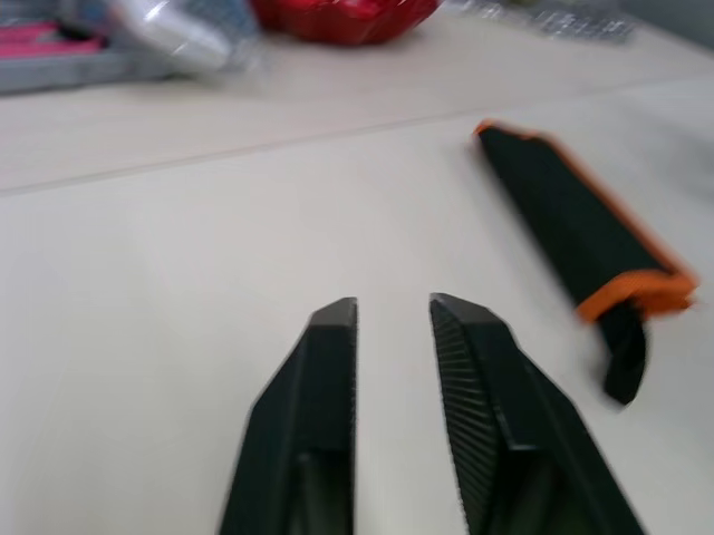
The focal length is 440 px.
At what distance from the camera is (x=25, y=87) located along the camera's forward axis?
0.304 metres

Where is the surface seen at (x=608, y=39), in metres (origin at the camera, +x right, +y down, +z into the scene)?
(0.355, -0.319, 0.611)

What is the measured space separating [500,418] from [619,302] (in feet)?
0.633

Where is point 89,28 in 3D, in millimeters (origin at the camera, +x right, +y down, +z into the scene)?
(-183, -163, 297)

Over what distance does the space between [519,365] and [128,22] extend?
0.329 meters

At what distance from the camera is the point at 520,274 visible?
0.248 m

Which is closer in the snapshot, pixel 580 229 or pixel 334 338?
pixel 334 338

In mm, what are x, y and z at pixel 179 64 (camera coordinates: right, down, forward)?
(-128, -146, 315)

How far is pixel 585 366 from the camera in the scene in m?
0.204

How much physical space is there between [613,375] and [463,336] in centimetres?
16.3

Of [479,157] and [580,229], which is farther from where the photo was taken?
[479,157]

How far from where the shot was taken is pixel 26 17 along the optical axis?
31.8cm

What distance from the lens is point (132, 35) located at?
0.948 ft

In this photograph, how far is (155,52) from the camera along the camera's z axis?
30.4 cm

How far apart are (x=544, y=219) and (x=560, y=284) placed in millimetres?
43

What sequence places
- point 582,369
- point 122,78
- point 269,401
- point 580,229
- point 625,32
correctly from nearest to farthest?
point 269,401, point 582,369, point 580,229, point 122,78, point 625,32

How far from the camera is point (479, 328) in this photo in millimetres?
74

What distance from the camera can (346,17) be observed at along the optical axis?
0.400 meters

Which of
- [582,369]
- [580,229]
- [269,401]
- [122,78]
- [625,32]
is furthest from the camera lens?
[625,32]

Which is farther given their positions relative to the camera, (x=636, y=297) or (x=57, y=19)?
(x=57, y=19)

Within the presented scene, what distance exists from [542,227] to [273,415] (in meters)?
0.237

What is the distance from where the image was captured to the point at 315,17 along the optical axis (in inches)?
15.72

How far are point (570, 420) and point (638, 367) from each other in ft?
0.555
